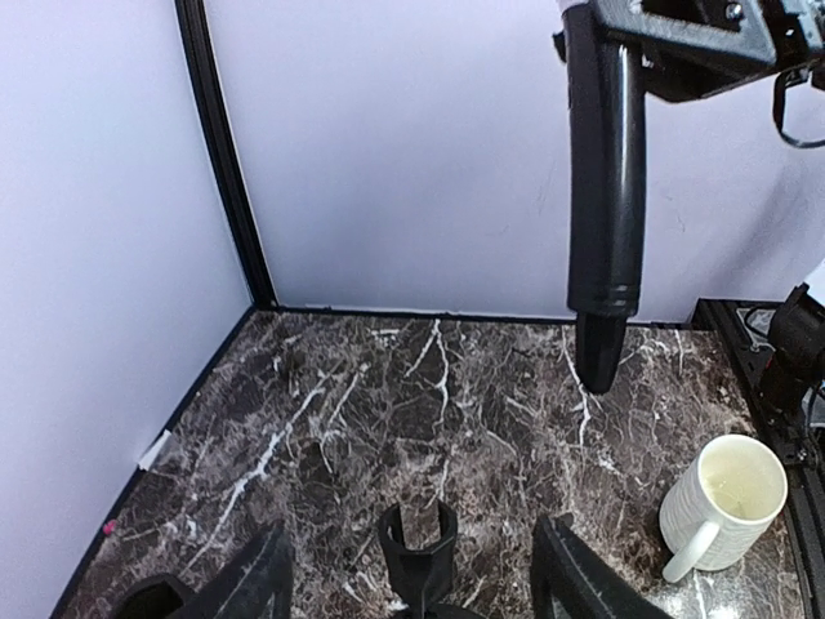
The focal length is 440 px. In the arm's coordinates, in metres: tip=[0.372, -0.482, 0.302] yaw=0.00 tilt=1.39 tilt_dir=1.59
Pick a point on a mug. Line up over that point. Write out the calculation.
Mug: pixel (727, 497)
Where the gripper would land: below the picture
Gap right in the picture ≈ 0.282 m
Gap up in the picture ≈ 0.116 m
Picture right, in the arm's axes = (cos(yaw), sin(yaw)) = (cos(0.00), sin(0.00)) = (1.000, 0.000)
Picture up, in the arm's axes = (-sin(yaw), cos(yaw)) = (0.000, 1.000)
Move = gap right * picture right + gap up * picture up = 0.282 * (1.000, 0.000) + 0.116 * (0.000, 1.000) = (0.282, 0.116) m
Goal = tip + move = (0.372, -0.482) + (0.282, 0.116) = (0.654, -0.366) m
Distance to move = sqrt(0.282^2 + 0.116^2) = 0.305 m
Lined up before the move (within 0.02 m)? 0.305 >= 0.02, so no
